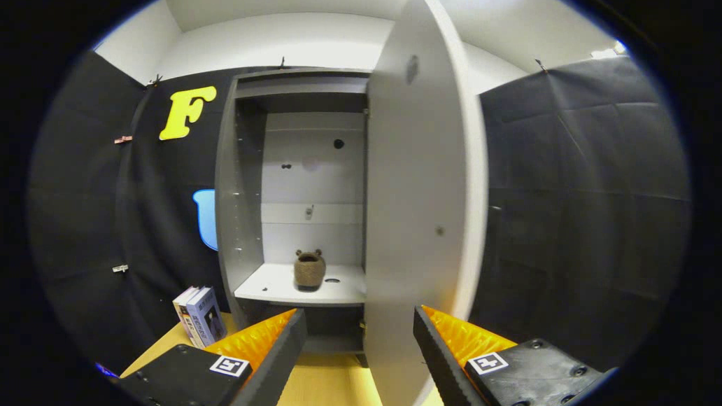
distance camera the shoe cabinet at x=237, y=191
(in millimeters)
522 mm
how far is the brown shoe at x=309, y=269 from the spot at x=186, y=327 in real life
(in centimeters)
47.1 cm
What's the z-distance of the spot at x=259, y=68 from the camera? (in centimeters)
82.5 cm
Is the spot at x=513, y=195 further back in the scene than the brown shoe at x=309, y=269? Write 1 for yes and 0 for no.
1
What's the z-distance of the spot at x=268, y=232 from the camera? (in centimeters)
73.2 cm
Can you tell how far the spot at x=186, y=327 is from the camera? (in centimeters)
42.6 cm
